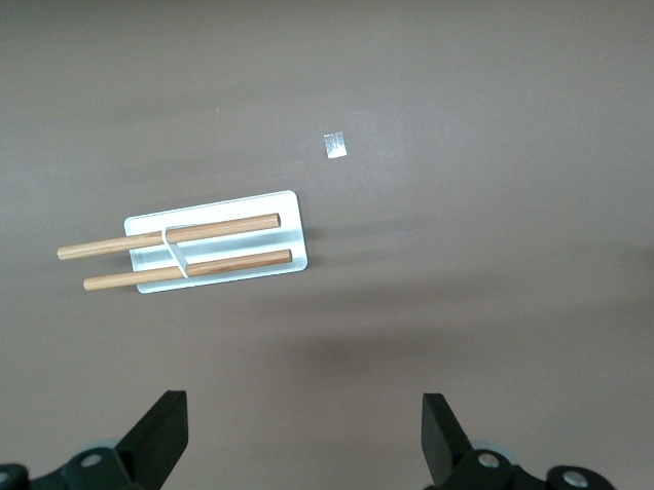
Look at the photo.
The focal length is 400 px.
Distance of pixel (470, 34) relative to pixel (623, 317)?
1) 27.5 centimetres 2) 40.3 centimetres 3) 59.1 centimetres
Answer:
2
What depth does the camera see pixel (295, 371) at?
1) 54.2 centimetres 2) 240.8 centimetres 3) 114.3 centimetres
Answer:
1
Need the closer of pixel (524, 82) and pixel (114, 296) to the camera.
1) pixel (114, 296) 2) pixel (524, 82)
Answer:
2
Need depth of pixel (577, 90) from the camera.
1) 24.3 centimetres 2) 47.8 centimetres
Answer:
2
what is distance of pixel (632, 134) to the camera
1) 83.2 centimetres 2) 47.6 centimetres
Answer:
2
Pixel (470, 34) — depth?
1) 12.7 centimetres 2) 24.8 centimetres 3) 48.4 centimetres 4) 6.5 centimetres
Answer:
3
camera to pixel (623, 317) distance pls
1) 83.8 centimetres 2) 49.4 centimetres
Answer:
2
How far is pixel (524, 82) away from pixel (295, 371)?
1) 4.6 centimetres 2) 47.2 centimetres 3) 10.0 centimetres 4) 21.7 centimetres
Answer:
2
